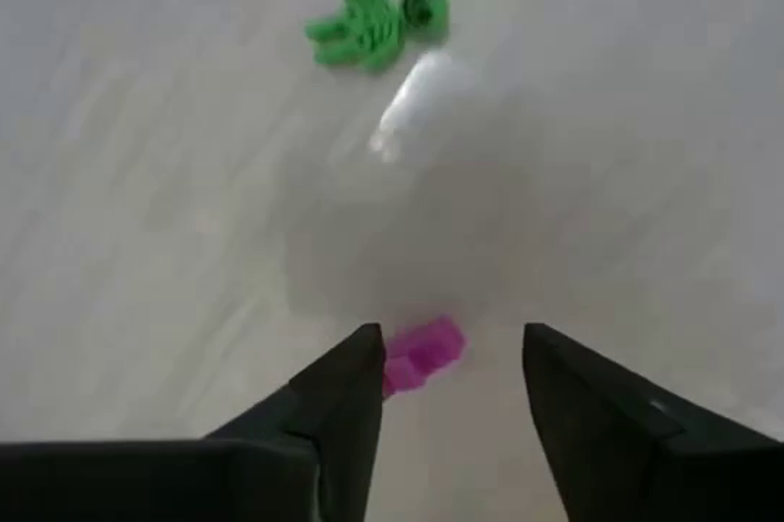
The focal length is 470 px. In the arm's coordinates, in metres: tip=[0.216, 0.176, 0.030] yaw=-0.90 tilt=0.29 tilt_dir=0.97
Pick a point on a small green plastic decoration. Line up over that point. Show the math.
Small green plastic decoration: at (357, 36)
Going straight down, the gripper lands at: (452, 330)
Offset right in the picture: about -0.023 m
Offset up in the picture: about 0.074 m
Picture right, in the arm's axes = (cos(yaw), sin(yaw)) = (cos(-0.90), sin(-0.90)) = (0.622, -0.783)
Picture up, in the arm's axes = (-sin(yaw), cos(yaw)) = (0.783, 0.622)
Move = offset right * picture right + offset up * picture up = -0.023 * (0.622, -0.783) + 0.074 * (0.783, 0.622) = (0.044, 0.064) m
Goal = tip + move = (0.216, 0.176) + (0.044, 0.064) = (0.260, 0.240) m
Length of the move = sqrt(0.044^2 + 0.064^2) = 0.078 m
Lined up to begin with (within 0.02 m)? 0.078 >= 0.02, so no
